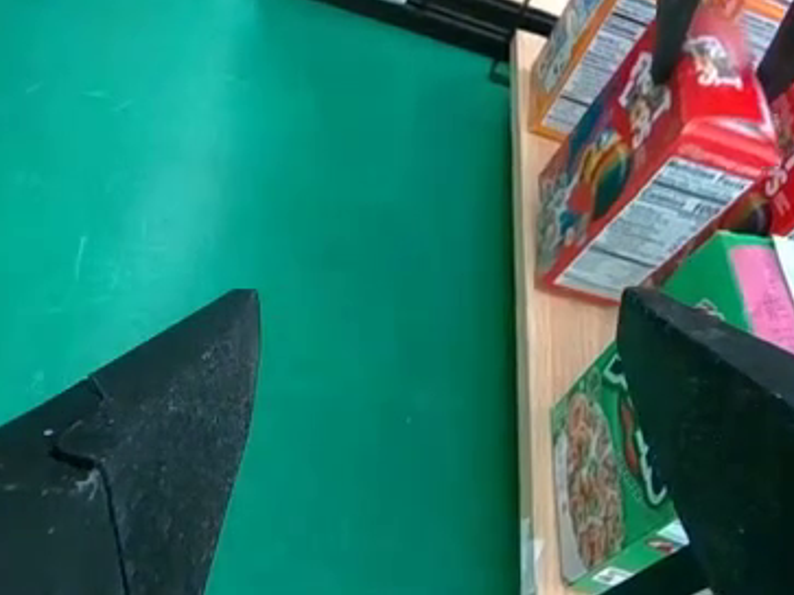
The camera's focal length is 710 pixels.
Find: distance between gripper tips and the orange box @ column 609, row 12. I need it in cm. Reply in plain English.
The orange box @ column 609, row 12 sits 30.7 centimeters from the gripper's fingertips.
